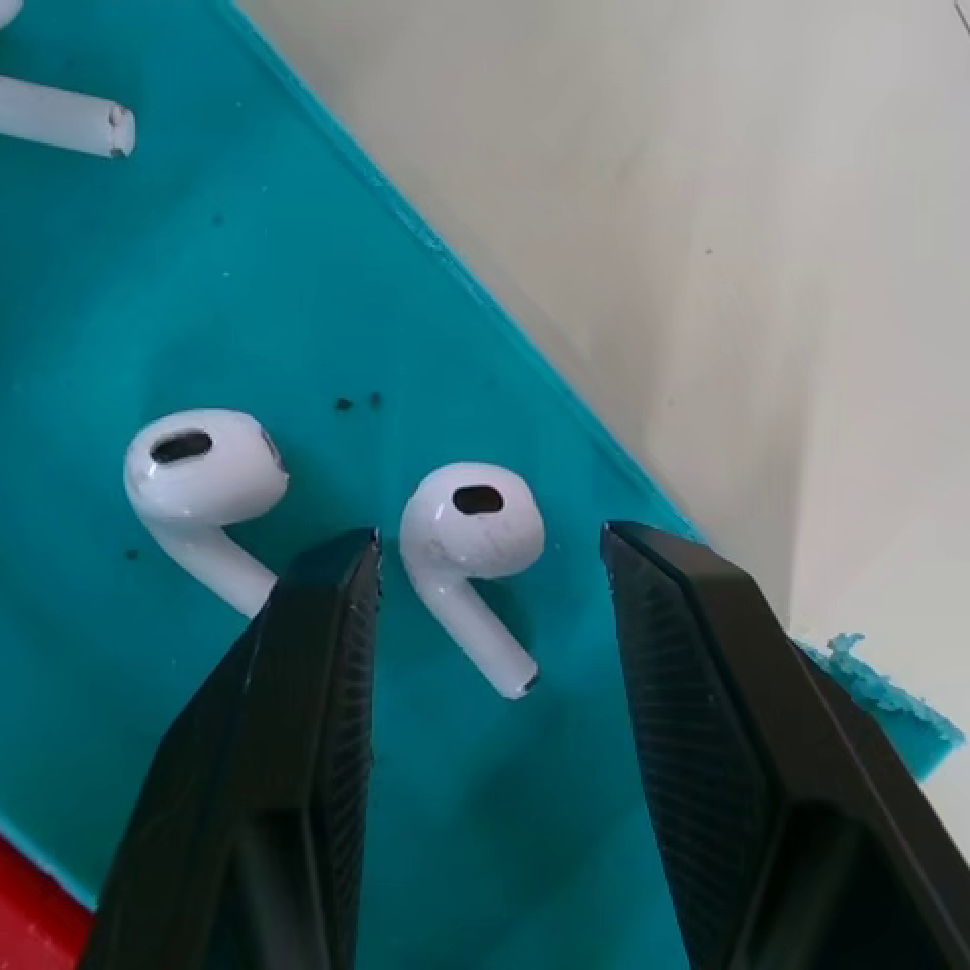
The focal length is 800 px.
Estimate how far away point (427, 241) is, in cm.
11.6
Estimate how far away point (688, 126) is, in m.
0.126
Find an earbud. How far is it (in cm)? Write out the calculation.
Pixel: (205, 469)
Edge pixels: (167, 553), (273, 447)
Span in pixels = √((273 - 167)² + (553 - 447)²) = 150 px
True span ≈ 1.8 cm
Distance from the camera = focal length · true span / span in pixels = 800 · 1.8 / 150 = 9.6 cm
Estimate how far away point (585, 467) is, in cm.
12.5
